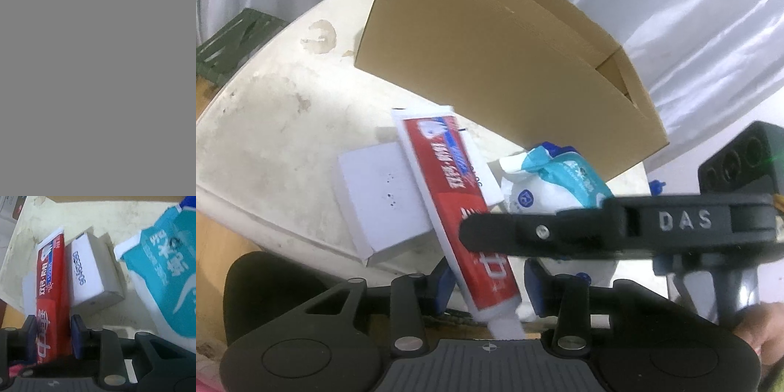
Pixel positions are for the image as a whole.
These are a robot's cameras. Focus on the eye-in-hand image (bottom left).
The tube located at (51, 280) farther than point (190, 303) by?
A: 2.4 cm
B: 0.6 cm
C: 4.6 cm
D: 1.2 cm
C
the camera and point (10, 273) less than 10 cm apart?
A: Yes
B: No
B
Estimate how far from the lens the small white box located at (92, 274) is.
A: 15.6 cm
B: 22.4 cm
A
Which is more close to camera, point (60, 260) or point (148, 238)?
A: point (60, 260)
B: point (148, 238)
B
